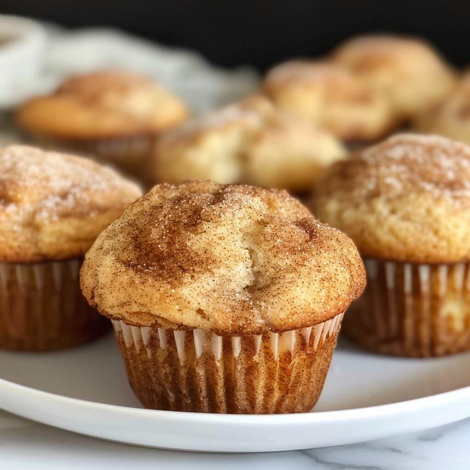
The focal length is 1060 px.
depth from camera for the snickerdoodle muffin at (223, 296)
29.3 cm
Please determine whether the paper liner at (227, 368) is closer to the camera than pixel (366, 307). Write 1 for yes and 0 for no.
1
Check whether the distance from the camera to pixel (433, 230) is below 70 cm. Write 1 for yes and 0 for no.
1
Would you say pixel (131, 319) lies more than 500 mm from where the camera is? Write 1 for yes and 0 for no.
0
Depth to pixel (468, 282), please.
35.8 cm
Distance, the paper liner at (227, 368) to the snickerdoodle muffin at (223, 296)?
2.7 cm
